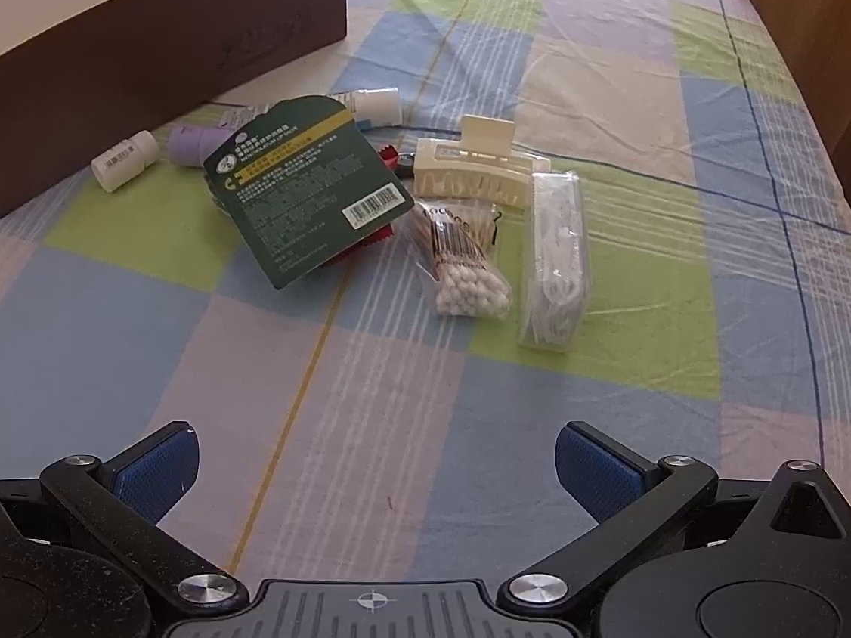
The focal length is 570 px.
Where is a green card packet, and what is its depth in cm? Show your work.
Position in the image: (304, 197)
Edge pixels: (238, 229), (367, 140)
Size in the image = √((367 − 238)² + (229 − 140)²) = 157 px
Physical size ≈ 8.9 cm
Depth = focal length × physical size ÷ size in the image = 570 × 8.9 ÷ 157 = 32.3 cm
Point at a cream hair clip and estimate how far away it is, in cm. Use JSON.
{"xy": [478, 165], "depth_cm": 33.8}
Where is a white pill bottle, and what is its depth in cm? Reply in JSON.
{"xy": [123, 159], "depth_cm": 36.3}
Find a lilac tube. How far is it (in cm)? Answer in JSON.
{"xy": [193, 144], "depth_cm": 36.3}
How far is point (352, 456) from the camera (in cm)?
26.2
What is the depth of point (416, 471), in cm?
25.7
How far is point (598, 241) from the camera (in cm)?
33.6
